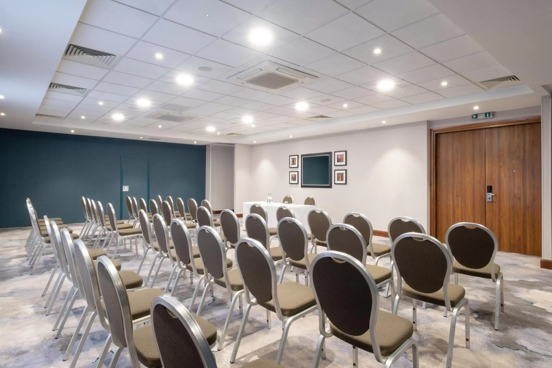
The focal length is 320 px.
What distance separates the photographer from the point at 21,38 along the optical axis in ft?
10.1

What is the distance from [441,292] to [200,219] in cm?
342

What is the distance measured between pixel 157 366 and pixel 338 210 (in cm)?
775

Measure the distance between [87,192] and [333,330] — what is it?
10481 millimetres

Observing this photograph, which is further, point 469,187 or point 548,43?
point 469,187

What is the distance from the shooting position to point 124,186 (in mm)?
10848

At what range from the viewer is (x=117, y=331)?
162cm

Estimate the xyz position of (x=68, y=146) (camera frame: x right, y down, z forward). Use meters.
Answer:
(-6.39, -1.14, 9.80)

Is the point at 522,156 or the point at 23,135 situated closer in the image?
the point at 522,156

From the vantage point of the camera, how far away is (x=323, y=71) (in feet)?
14.2

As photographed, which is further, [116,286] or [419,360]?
[419,360]

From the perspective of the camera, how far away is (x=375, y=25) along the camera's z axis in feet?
10.1

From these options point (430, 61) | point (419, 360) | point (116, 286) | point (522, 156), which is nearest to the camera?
point (116, 286)

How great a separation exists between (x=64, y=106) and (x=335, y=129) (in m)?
6.06

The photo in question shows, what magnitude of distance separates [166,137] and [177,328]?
9.87 meters

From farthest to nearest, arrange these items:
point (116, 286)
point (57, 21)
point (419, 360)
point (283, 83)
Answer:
point (283, 83) → point (57, 21) → point (419, 360) → point (116, 286)

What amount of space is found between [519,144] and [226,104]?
5610 mm

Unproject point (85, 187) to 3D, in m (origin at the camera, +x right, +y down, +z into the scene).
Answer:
(-6.05, 0.10, 10.12)

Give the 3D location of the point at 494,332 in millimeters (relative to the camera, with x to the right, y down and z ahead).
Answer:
(1906, 1290, 2765)

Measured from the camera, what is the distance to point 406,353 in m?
2.38

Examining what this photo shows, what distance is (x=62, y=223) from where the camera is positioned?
7.38 metres

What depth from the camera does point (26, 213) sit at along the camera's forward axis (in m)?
9.24

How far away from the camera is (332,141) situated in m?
9.14
